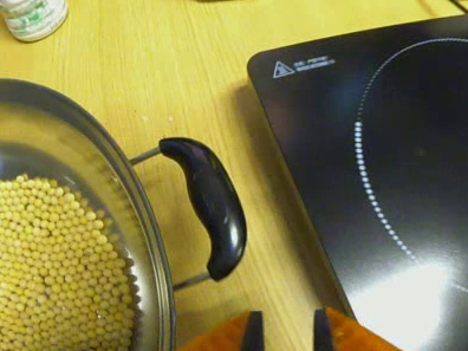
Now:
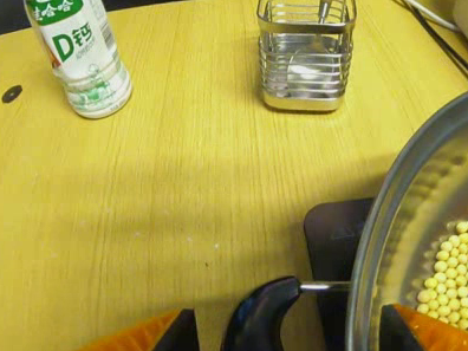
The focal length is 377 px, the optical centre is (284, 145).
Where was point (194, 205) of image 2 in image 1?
[143, 89]
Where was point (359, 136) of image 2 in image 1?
[287, 13]
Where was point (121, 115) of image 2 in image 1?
[61, 31]
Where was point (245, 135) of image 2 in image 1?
[180, 24]
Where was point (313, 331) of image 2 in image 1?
[277, 178]
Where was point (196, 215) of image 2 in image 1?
[147, 97]
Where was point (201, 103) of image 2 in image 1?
[135, 8]
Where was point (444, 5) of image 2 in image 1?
out of view
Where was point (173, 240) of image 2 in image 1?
[129, 122]
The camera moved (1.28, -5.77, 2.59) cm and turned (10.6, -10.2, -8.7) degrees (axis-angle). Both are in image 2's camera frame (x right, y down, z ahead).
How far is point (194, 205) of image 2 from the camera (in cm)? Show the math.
Match in image 1: (143, 89)
Lens distortion: too large to triangulate
Depth by eye: about 26.5 cm
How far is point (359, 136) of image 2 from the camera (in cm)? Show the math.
Match in image 1: (287, 13)
Lens distortion: too large to triangulate
Depth by eye: about 30.5 cm
